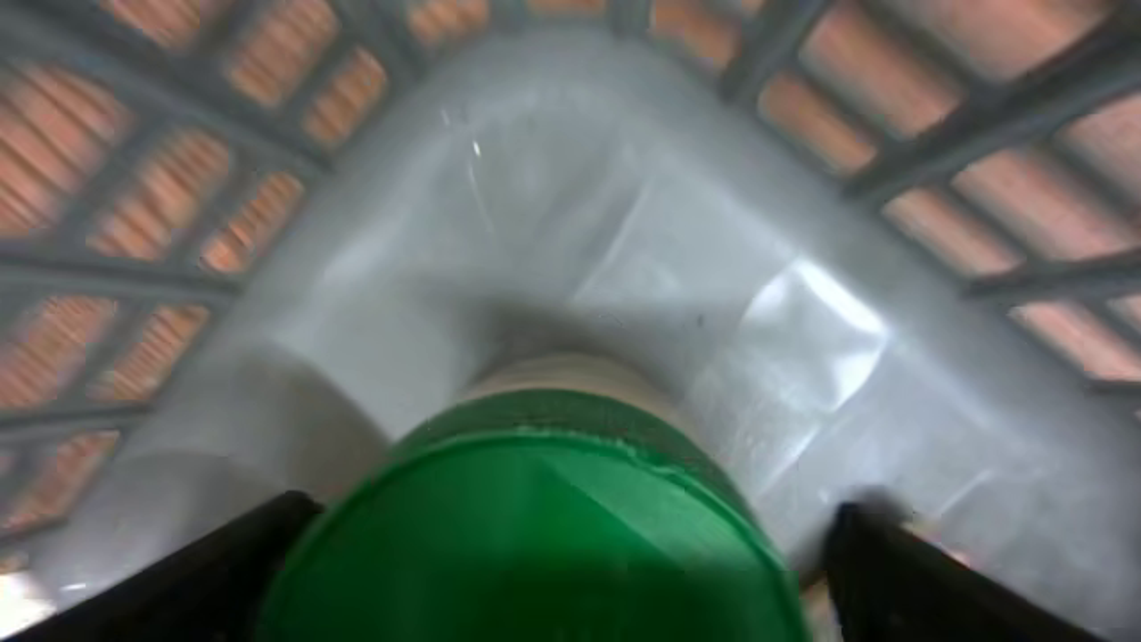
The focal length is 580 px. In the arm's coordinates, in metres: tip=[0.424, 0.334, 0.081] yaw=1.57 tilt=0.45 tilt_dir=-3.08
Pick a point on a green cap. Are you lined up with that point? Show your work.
Green cap: pixel (535, 525)
Where the gripper would land: (567, 527)
Offset right in the image ≈ -0.002 m
Offset up in the image ≈ 0.012 m
Image right, in the arm's axes = (cos(yaw), sin(yaw)) = (cos(1.57), sin(1.57)) = (0.001, 1.000)
Image up, in the arm's axes = (-sin(yaw), cos(yaw)) = (-1.000, 0.001)
Move = offset right × image right + offset up × image up = -0.002 × (0.001, 1.000) + 0.012 × (-1.000, 0.001) = (-0.012, -0.002) m
Target = tip + move = (0.424, 0.334) + (-0.012, -0.002) = (0.412, 0.332) m
Length of the move = √((-0.012)² + (-0.002)²) = 0.012 m
Lined up (within 0.02 m)? 0.012 < 0.02, so yes
